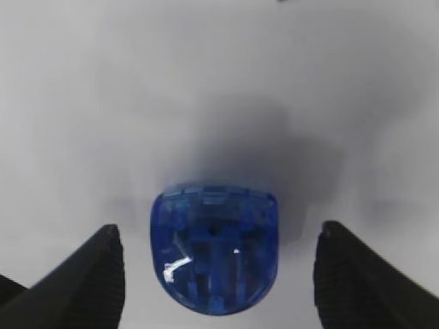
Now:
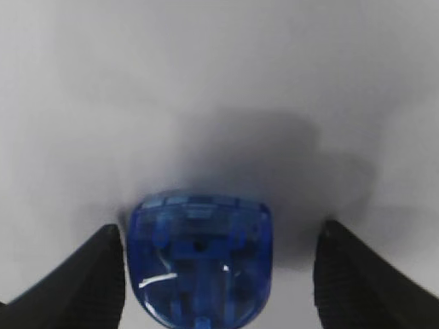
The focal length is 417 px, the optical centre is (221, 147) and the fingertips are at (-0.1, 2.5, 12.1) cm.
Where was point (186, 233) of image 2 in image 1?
[202, 218]
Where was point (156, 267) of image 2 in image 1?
[175, 250]
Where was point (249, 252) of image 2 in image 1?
[257, 236]
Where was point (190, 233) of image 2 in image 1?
[206, 218]
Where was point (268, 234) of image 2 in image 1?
[275, 220]
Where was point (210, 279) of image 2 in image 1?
[222, 261]
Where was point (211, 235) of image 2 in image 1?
[224, 220]
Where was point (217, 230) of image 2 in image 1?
[229, 215]
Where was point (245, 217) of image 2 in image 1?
[254, 204]
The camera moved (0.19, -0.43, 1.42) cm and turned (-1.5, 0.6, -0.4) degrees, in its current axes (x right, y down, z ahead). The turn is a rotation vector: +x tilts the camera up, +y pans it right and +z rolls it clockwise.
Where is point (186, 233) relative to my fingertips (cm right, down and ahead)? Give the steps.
In image 1: (202, 218)
Lens distortion: small
With the camera's turn undone = (202, 218) rotated by (1.5, -0.6, 0.4) degrees = (197, 207)
Parallax in y = 207 − 233 = -26 px
Pixels from centre = 207 − 147 = 60 px
Depth = (focal length × move down − pixels from centre × move ahead) ÷ parallax = (417 × (-0.43) − 60 × 1.42) ÷ (-26) = (-179.31 − 85.2) ÷ (-26) = -264.51 ÷ (-26) = 10.2 cm
Right of the camera = (x − centre x) × depth ÷ focal length = (186 − 221) × 10.2 ÷ 417 = -0.9 cm
Down from the camera = (y − centre y) × depth ÷ focal length = (233 − 147) × 10.2 ÷ 417 = 2.1 cm
Offset = (right, down, depth) − fingertips = (-0.9, 2.1, 10.2) − (-0.1, 2.5, 12.1) = (-0.8, -0.4, -1.9) cm
Between the fingers? maybe
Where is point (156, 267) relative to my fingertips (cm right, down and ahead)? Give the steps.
In image 1: (175, 250)
Lens distortion: small
With the camera's turn undone = (175, 250) rotated by (1.5, -0.6, 0.4) degrees = (170, 238)
Parallax in y = 238 − 267 = -29 px
Pixels from centre = 238 − 147 = 91 px
Depth = (focal length × move down − pixels from centre × move ahead) ÷ parallax = (417 × (-0.43) − 91 × 1.42) ÷ (-29) = (-179.31 − 129.22) ÷ (-29) = -308.53 ÷ (-29) = 10.6 cm
Right of the camera = (x − centre x) × depth ÷ focal length = (156 − 221) × 10.6 ÷ 417 = -1.7 cm
Down from the camera = (y − centre y) × depth ÷ focal length = (267 − 147) × 10.6 ÷ 417 = 3.1 cm
Offset = (right, down, depth) − fingertips = (-1.7, 3.1, 10.6) − (-0.1, 2.5, 12.1) = (-1.6, 0.6, -1.5) cm
Between the fingers? yes
